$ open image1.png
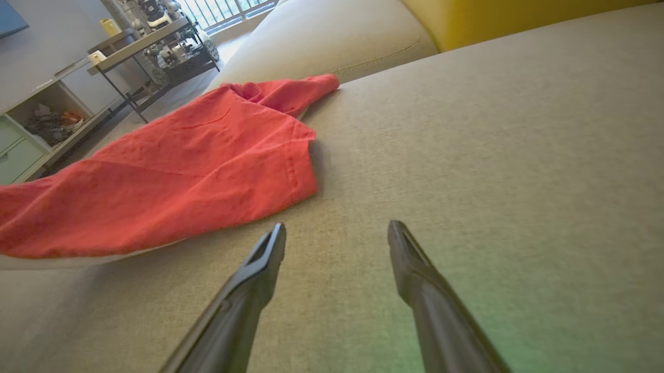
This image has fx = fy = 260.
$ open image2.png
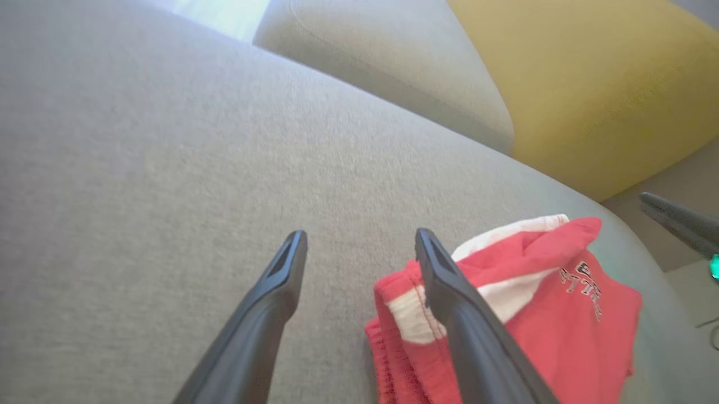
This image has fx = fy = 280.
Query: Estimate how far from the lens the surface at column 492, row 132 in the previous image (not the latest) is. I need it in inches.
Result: 6.9
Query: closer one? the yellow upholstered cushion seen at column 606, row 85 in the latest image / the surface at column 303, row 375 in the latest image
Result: surface at column 303, row 375 in the latest image
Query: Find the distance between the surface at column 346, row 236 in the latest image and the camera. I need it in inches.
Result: 7.0
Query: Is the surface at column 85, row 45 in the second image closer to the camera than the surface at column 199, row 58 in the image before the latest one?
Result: Yes.
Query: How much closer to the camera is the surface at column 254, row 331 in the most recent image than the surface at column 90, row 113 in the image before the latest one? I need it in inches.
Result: 68.8
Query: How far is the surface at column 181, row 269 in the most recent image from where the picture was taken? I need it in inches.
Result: 5.0
